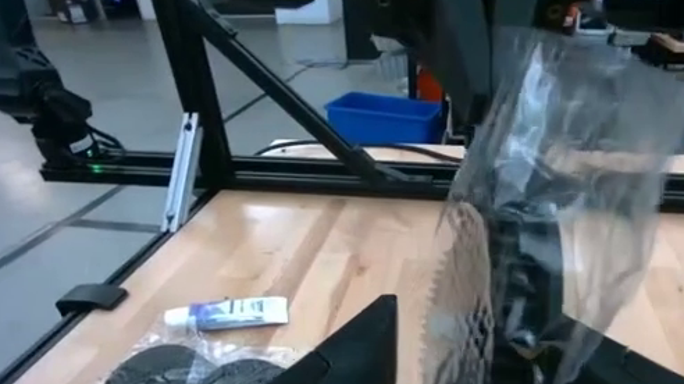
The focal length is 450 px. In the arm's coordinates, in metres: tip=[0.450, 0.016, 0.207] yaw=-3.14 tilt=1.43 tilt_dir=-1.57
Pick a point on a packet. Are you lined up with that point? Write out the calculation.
Packet: pixel (517, 260)
Where the gripper would land if lowered straight down: below the picture
Gap right in the picture ≈ 0.008 m
Gap up in the picture ≈ -0.023 m (as if seen from straight overhead; perspective puts the point's pixel above the landing spot)
Picture right, in the arm's axes = (cos(yaw), sin(yaw)) = (cos(-3.14), sin(-3.14)) = (-1.000, -0.002)
Picture up, in the arm's axes = (-sin(yaw), cos(yaw)) = (0.002, -1.000)
Move = gap right * picture right + gap up * picture up = 0.008 * (-1.000, -0.002) + (-0.023) * (0.002, -1.000) = (-0.008, 0.023) m
New position = tip + move = (0.450, 0.016) + (-0.008, 0.023) = (0.442, 0.039) m
Distance to move = sqrt((-0.008)^2 + 0.023^2) = 0.024 m
Lined up (within 0.02 m)? 0.024 >= 0.02, so no
